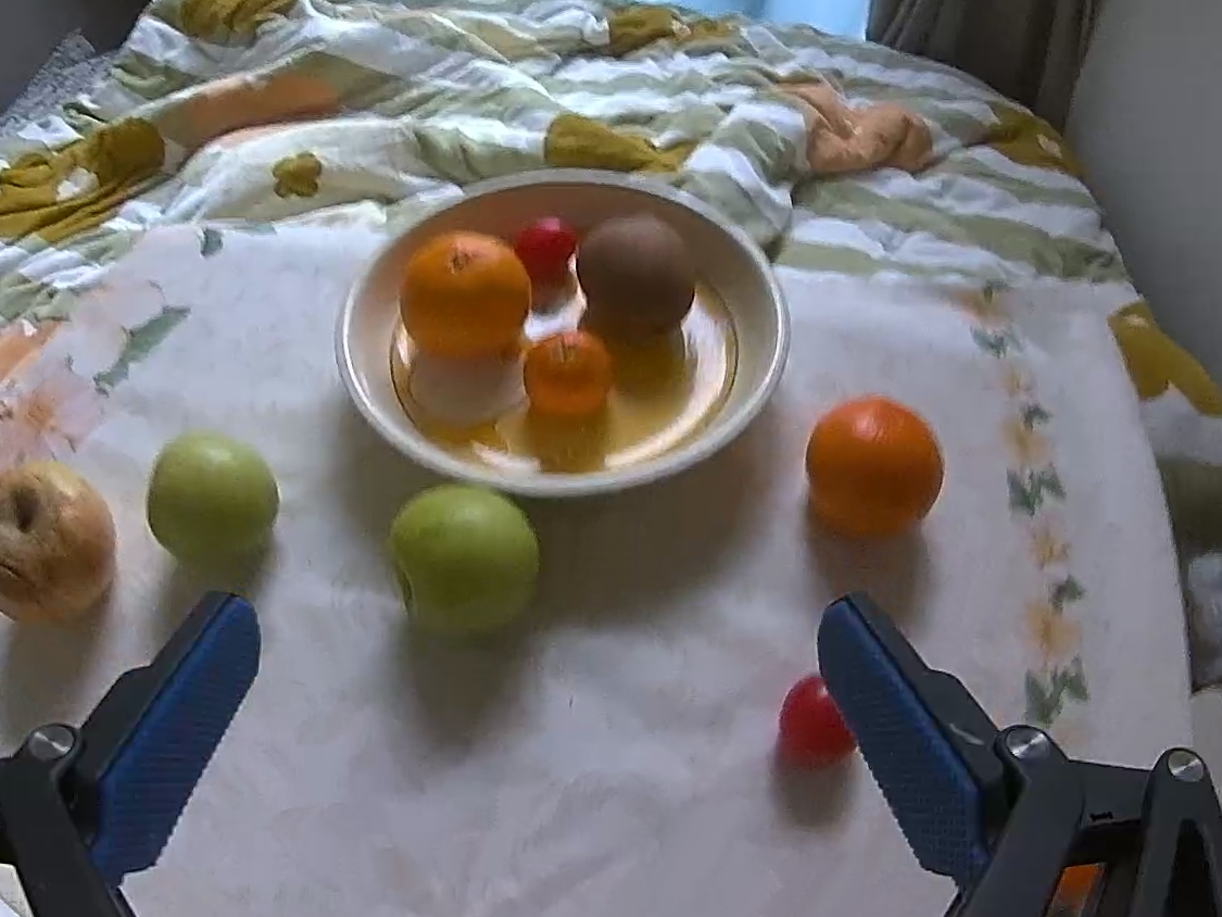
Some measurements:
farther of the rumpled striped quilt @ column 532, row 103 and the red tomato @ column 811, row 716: rumpled striped quilt
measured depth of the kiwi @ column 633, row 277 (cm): 29
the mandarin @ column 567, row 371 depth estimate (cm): 26
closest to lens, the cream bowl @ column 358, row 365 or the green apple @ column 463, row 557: green apple
